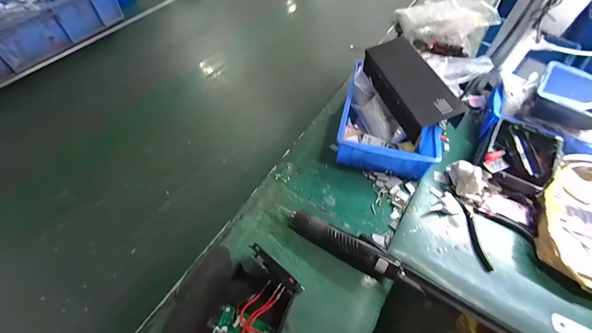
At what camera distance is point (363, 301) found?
0.45 metres

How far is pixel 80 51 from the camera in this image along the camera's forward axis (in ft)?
3.07

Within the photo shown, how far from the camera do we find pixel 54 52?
2.779ft

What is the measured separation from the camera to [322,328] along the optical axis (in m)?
0.43

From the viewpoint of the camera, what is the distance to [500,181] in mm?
556

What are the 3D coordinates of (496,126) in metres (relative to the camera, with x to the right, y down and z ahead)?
(0.424, -0.084, 0.582)

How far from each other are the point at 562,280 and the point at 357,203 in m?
0.35

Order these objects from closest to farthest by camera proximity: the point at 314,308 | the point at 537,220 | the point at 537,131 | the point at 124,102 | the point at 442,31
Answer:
the point at 314,308 < the point at 537,220 < the point at 537,131 < the point at 442,31 < the point at 124,102

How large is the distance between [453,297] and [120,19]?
1.27 metres

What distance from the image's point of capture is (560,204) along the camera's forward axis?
20.27 inches

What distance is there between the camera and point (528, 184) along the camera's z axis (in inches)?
20.05

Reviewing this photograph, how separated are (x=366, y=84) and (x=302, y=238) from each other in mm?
391

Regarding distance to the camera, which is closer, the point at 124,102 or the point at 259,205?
the point at 259,205

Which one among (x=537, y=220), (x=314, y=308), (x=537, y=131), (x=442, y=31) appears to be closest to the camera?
(x=314, y=308)

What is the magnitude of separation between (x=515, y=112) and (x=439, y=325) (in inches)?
28.82

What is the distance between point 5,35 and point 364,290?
1.09 m

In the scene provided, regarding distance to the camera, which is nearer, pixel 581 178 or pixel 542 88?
pixel 581 178

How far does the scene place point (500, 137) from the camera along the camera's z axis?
56.9 centimetres

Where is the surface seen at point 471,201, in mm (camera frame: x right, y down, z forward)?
(351, 70, 548)

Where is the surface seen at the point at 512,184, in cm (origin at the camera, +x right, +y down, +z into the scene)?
(41.9, 3.4, 53.4)

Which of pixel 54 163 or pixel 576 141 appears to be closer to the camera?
pixel 576 141

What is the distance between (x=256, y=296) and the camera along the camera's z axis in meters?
0.43

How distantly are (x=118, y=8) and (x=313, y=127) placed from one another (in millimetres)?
849
